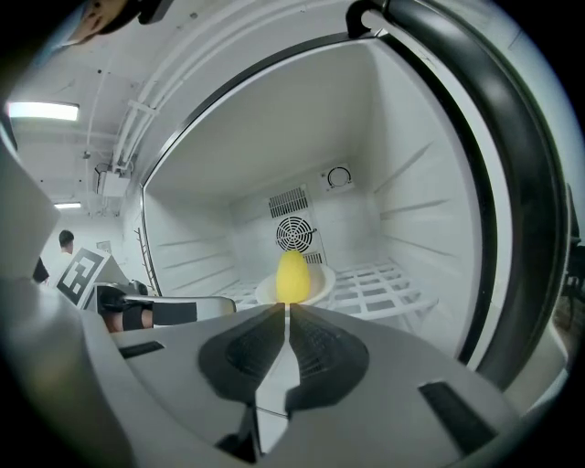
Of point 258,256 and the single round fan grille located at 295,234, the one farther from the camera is point 258,256.
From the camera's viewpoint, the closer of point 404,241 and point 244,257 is point 404,241.
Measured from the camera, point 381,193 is 18cm away.
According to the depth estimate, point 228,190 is 29cm from the camera.
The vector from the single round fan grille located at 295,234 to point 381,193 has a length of 18cm.
